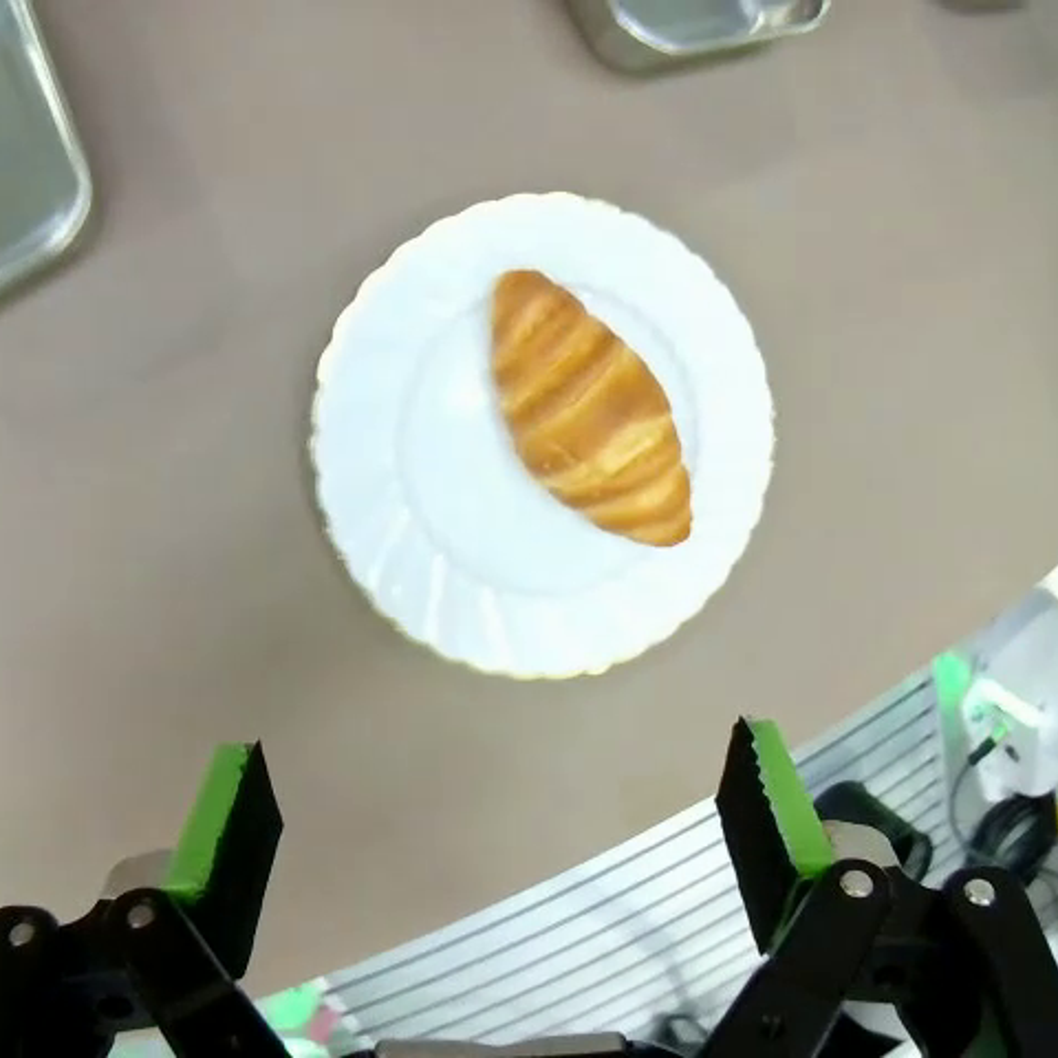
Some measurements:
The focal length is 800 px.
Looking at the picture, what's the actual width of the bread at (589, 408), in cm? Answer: 7.1 centimeters.
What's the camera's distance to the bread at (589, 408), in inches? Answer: 12.9 inches.
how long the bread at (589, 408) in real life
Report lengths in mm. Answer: 125 millimeters.
